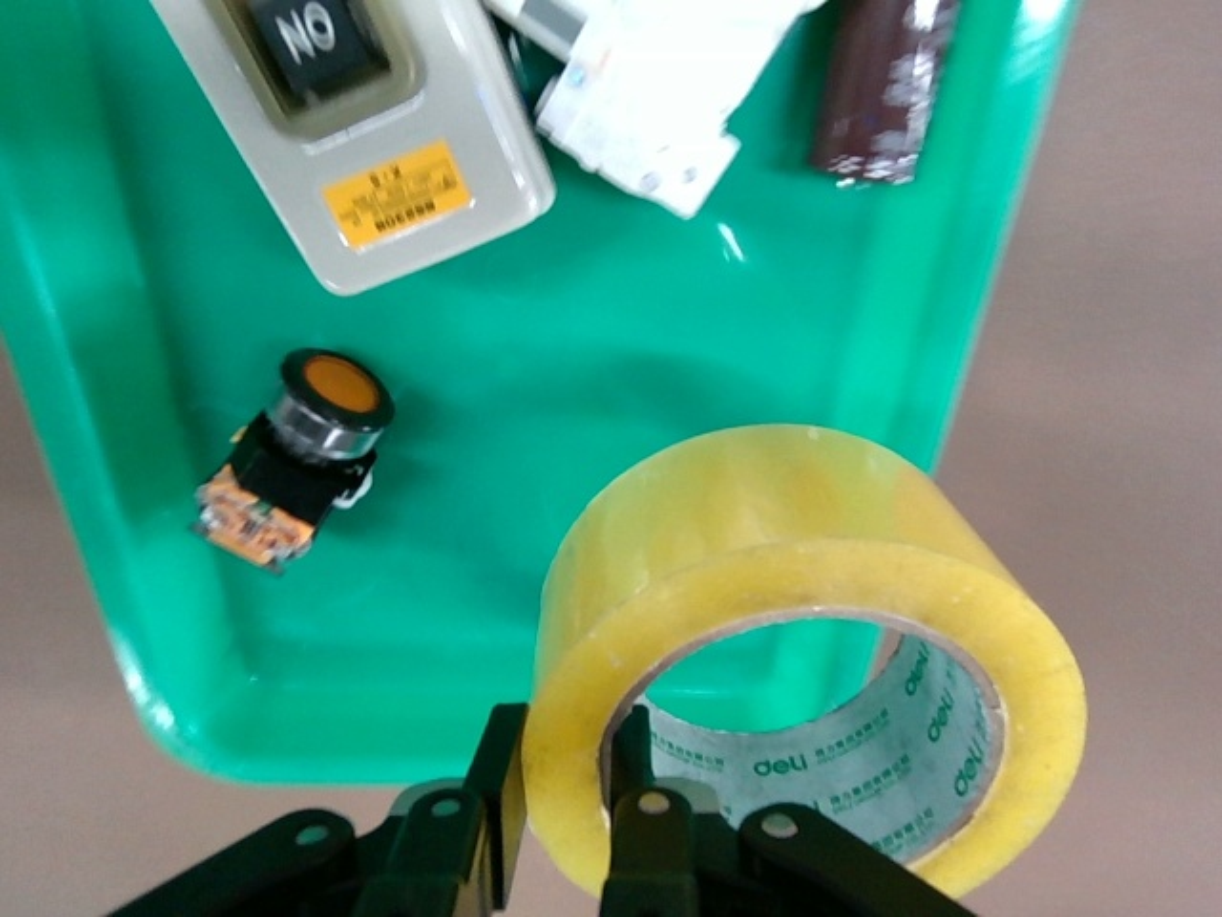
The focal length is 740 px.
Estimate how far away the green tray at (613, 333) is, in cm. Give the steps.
Real span ≈ 26.6 cm
Edges: (25, 391), (957, 391)
Span in pixels = 957 - 25 = 932 px
Depth = focal length × real span / span in pixels = 740 × 26.6 / 932 = 21.1 cm
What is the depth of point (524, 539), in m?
0.27
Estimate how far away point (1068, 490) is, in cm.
27.0
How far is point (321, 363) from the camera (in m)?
0.22
